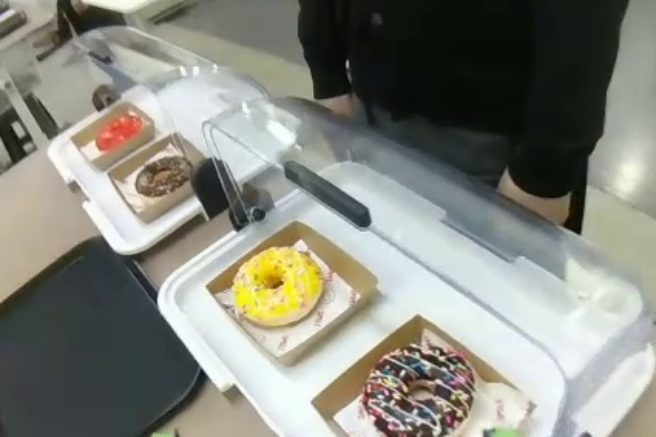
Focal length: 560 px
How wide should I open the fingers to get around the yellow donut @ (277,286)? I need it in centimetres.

9.2 cm

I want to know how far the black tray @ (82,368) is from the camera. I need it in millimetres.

651 mm

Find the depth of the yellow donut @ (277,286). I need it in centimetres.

58.0 cm

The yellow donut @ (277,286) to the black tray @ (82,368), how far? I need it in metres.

0.274 m

